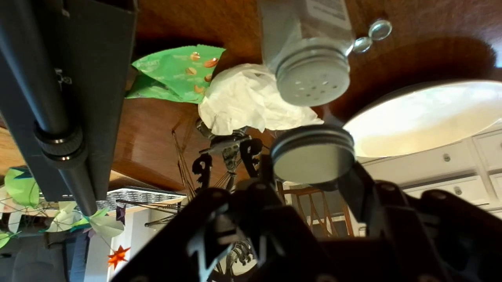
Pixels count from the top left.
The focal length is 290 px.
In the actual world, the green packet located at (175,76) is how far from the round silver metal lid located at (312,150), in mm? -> around 183 millimeters
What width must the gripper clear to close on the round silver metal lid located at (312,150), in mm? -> around 39 millimeters
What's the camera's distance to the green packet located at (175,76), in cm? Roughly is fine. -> around 27 centimeters
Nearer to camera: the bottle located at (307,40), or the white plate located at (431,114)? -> the bottle
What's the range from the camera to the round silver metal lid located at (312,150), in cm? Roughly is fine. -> around 14 centimeters
